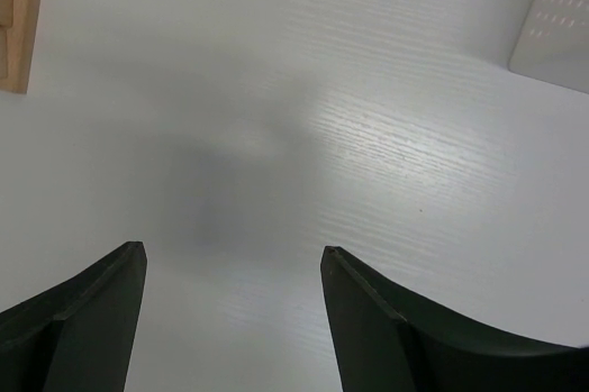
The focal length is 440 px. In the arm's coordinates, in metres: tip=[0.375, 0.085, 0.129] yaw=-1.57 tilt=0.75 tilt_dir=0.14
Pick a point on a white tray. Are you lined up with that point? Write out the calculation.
White tray: pixel (555, 19)
Going straight down, the gripper lands at: (259, 200)
Offset right in the picture ≈ 0.155 m
Offset up in the picture ≈ 0.100 m
Picture right, in the arm's axes = (cos(yaw), sin(yaw)) = (cos(-1.57), sin(-1.57)) = (0.001, -1.000)
Picture up, in the arm's axes = (-sin(yaw), cos(yaw)) = (1.000, 0.001)
Move = offset right * picture right + offset up * picture up = 0.155 * (0.001, -1.000) + 0.100 * (1.000, 0.001) = (0.100, -0.155) m
New position = tip + move = (0.375, 0.085) + (0.100, -0.155) = (0.475, -0.070) m
Length of the move = sqrt(0.100^2 + (-0.155)^2) = 0.184 m
Lined up (within 0.02 m)? 0.184 >= 0.02, so no
